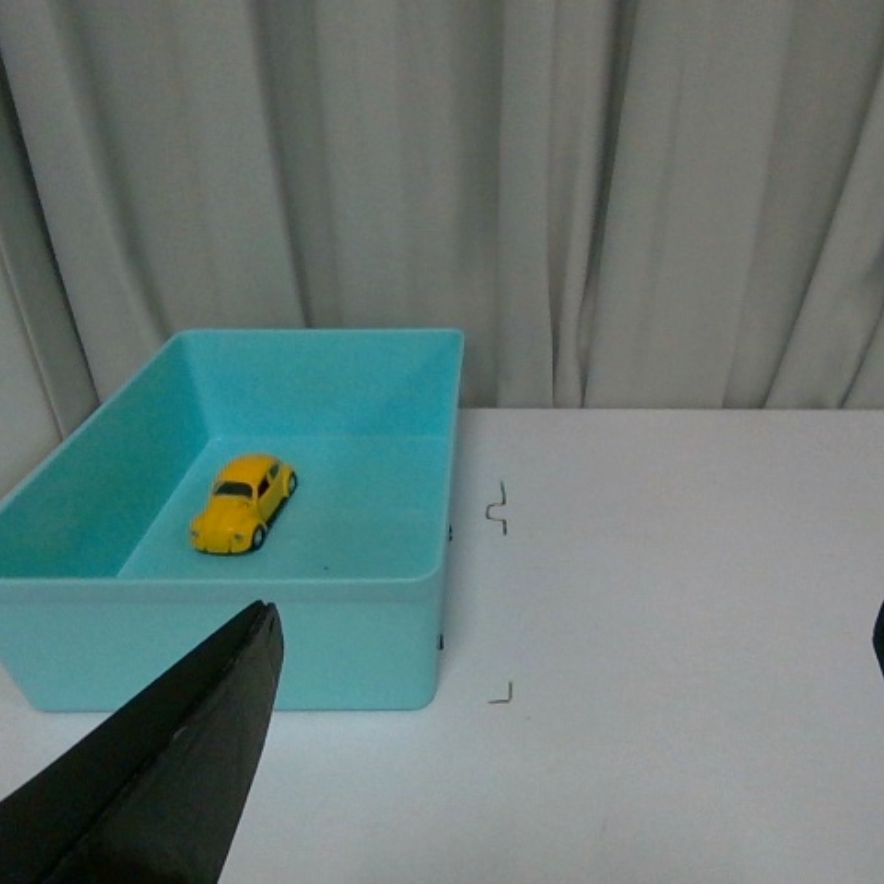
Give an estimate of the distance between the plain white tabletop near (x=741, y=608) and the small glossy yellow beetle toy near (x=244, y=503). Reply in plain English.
The distance of the plain white tabletop near (x=741, y=608) from the small glossy yellow beetle toy near (x=244, y=503) is about 335 mm.
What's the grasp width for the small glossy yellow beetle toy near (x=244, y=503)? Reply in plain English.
A gripper closing on the small glossy yellow beetle toy near (x=244, y=503) needs an opening of about 43 mm.
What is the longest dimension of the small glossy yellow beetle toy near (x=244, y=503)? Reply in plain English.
Lengthwise, the small glossy yellow beetle toy near (x=244, y=503) comes in at around 80 mm.
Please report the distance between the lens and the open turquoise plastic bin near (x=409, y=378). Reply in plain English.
The picture puts the open turquoise plastic bin near (x=409, y=378) at a depth of 611 mm.
